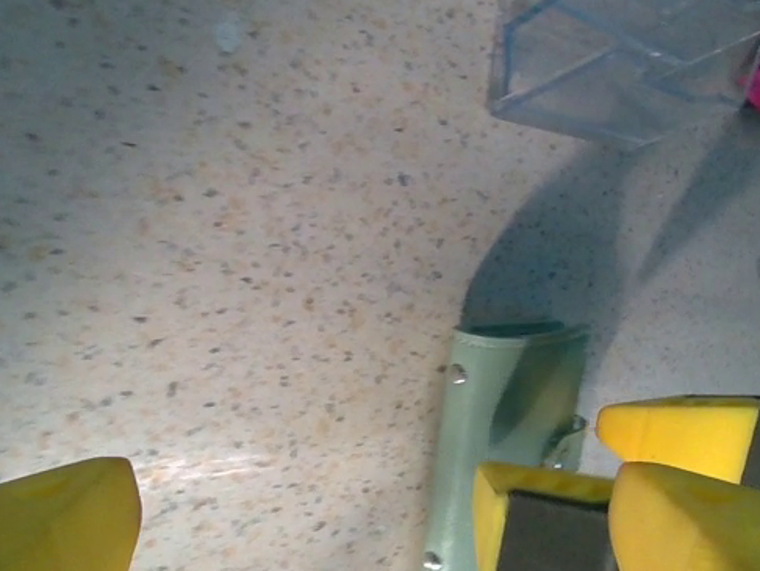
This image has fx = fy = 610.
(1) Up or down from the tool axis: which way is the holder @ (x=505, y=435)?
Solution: down
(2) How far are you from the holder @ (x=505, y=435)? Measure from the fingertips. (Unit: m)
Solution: around 0.144 m
